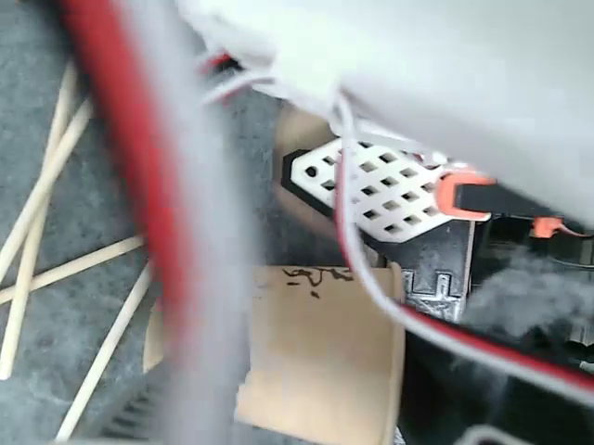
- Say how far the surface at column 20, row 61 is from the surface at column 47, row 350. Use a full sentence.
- The vector from the surface at column 20, row 61 to the surface at column 47, row 350 has a length of 13.1 centimetres.
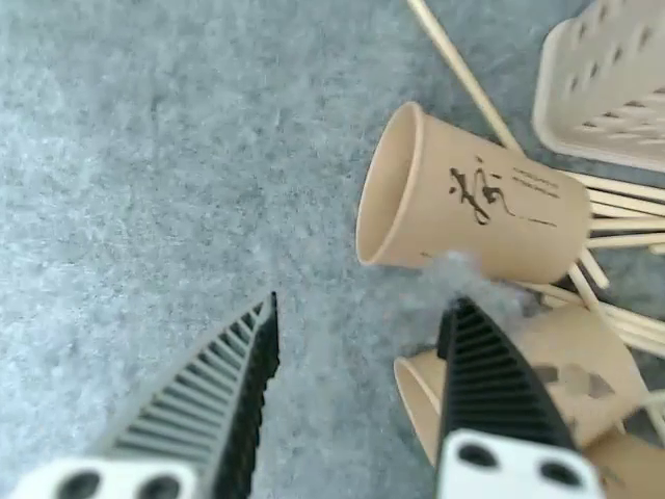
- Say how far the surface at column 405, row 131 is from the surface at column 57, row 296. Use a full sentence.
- The vector from the surface at column 405, row 131 to the surface at column 57, row 296 has a length of 18.4 centimetres.
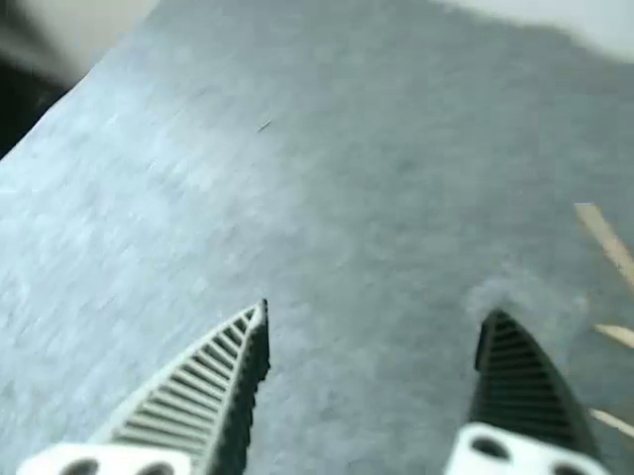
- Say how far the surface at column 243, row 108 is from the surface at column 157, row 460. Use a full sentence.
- The vector from the surface at column 243, row 108 to the surface at column 157, row 460 has a length of 30.6 centimetres.
